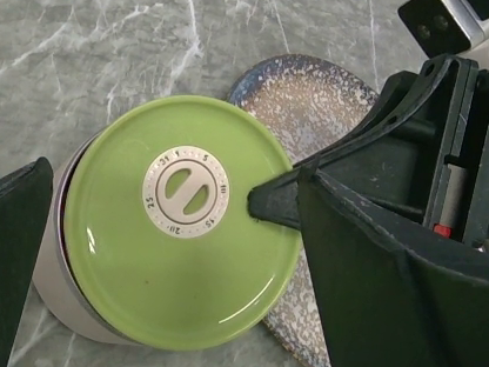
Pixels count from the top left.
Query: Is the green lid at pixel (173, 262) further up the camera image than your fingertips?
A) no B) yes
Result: A)
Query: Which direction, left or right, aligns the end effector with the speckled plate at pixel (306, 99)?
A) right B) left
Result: A)
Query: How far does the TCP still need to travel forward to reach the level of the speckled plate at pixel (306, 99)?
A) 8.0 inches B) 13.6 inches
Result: A)
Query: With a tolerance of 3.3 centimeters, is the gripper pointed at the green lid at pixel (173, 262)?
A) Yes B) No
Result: B)
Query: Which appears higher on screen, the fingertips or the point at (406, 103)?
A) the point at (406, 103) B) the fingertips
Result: A)
